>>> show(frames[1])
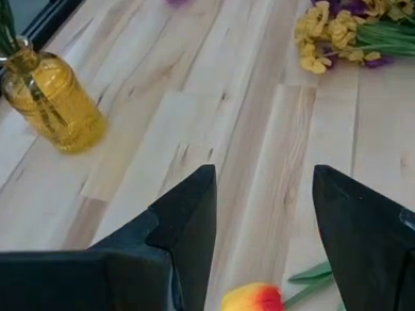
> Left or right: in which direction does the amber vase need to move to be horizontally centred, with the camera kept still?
right
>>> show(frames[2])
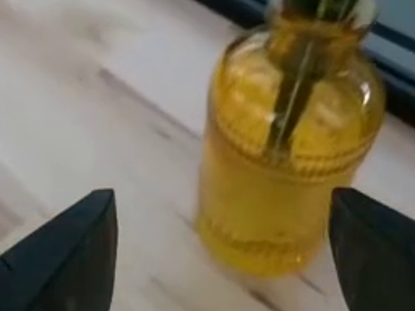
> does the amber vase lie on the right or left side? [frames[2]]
right
